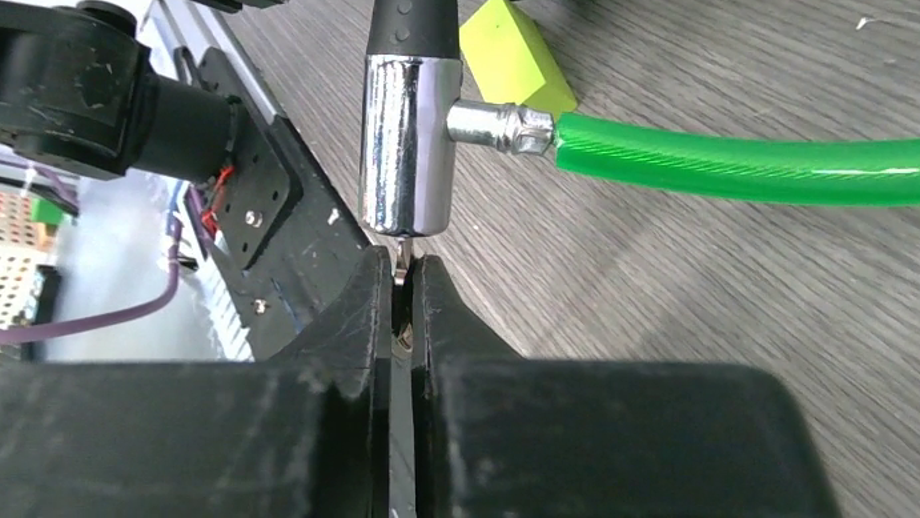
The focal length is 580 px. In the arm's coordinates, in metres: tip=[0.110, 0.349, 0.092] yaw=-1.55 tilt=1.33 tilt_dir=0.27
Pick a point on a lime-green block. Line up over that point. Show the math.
Lime-green block: pixel (519, 77)
Spot straight below the gripper: (571, 302)
Offset right in the picture ≈ 0.003 m
Offset up in the picture ≈ 0.077 m
Picture right, in the arm's axes = (cos(yaw), sin(yaw)) = (cos(-1.55), sin(-1.55)) = (0.021, -1.000)
Picture up, in the arm's axes = (-sin(yaw), cos(yaw)) = (1.000, 0.021)
Move = offset right · picture right + offset up · picture up = 0.003 · (0.021, -1.000) + 0.077 · (1.000, 0.021) = (0.077, -0.001) m
Goal = tip + move = (0.110, 0.349) + (0.077, -0.001) = (0.187, 0.348) m
Length of the move = √(0.077² + (-0.001)²) = 0.077 m
Lined up before moving (within 0.02 m)? 0.077 ≥ 0.02, so no
